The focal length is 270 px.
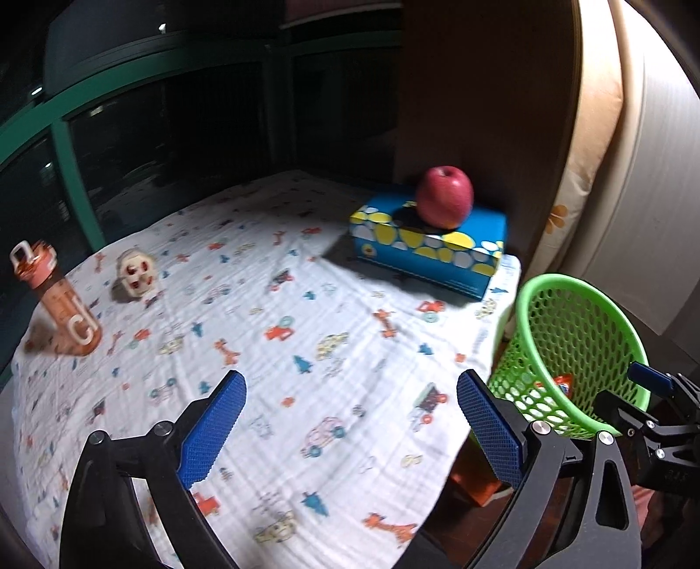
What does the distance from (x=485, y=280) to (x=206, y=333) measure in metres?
0.40

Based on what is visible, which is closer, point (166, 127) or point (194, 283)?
point (194, 283)

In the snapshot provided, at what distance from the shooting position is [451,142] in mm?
381

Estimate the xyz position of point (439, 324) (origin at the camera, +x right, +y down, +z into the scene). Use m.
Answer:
(0.117, 0.036, 0.337)

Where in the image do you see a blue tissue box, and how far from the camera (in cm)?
(432, 250), 34.6 cm

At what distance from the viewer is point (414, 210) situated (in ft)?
1.29

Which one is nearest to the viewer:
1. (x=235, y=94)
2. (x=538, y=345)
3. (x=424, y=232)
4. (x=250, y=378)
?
(x=250, y=378)

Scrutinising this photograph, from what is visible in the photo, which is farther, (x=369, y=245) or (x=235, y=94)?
(x=235, y=94)

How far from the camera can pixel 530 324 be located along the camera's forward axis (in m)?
0.38

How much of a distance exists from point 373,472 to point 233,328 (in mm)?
258

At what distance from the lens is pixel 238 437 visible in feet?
0.79

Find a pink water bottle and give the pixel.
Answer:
(61, 302)

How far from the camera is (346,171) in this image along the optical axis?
712 mm

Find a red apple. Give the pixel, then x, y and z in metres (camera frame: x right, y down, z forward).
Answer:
[443,197], at (0.119, -0.126, 0.309)

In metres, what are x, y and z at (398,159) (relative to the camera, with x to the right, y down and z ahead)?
(0.095, -0.266, 0.463)

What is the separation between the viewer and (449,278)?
0.37m

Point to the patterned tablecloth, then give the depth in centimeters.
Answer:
(271,350), 32.3 centimeters

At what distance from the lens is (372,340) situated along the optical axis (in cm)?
33.1

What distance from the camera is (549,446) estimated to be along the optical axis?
5.5 cm

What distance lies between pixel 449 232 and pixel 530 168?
0.623ft

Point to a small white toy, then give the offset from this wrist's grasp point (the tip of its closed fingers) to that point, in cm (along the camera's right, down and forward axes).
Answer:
(136, 272), offset (-37.0, -7.8, 23.0)

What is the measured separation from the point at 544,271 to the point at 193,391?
0.92 metres
